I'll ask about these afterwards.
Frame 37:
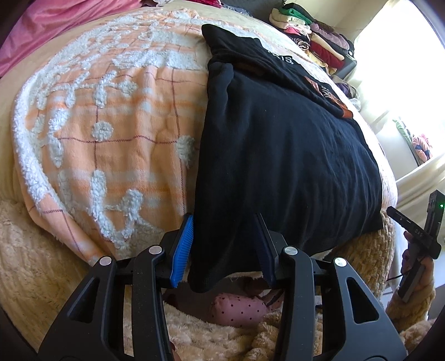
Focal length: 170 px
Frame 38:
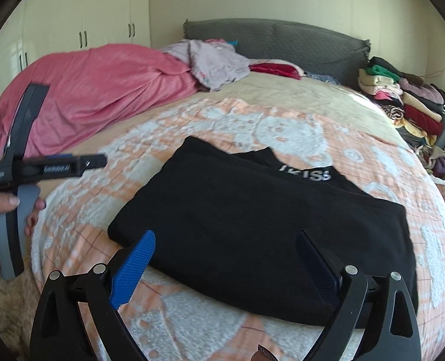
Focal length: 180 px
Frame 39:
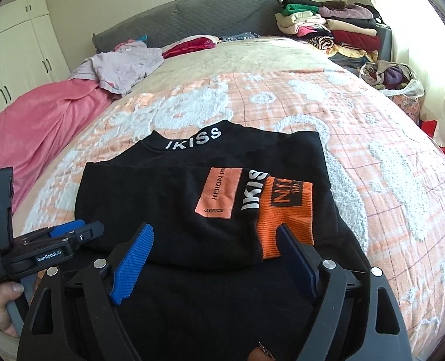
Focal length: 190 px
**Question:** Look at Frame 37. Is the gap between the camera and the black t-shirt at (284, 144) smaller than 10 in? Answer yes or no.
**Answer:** yes

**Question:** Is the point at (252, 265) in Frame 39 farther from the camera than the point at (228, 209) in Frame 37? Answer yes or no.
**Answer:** yes

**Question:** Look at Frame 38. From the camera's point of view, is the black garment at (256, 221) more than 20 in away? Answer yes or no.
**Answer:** no

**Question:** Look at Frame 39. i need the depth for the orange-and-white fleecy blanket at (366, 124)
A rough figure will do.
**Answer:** 11 in

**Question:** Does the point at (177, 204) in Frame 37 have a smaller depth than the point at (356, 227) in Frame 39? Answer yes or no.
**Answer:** yes

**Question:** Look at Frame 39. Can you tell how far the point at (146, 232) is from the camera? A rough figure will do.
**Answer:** 4 in

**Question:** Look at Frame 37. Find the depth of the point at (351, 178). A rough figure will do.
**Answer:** 8 in

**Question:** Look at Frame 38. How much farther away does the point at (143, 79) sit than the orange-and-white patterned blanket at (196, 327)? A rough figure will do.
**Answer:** 15 in

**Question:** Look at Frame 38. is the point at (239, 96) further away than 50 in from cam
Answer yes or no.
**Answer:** no

